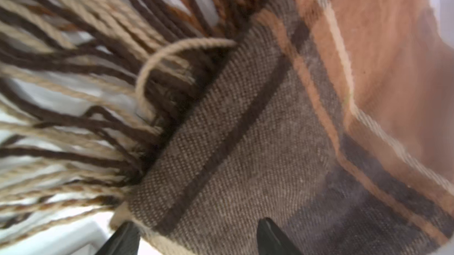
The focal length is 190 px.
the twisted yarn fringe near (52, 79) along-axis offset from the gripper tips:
2.1cm
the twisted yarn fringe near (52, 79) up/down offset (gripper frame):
6.6cm up
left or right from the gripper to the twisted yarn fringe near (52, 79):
left
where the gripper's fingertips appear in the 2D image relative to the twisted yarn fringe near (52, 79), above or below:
below
